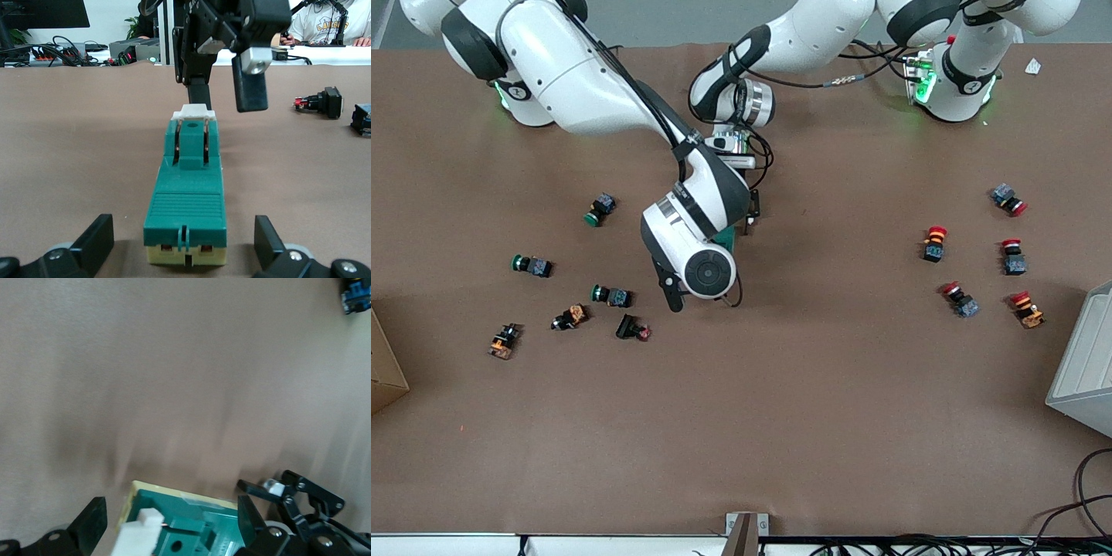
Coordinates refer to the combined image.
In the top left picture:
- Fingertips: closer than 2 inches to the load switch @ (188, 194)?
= Yes
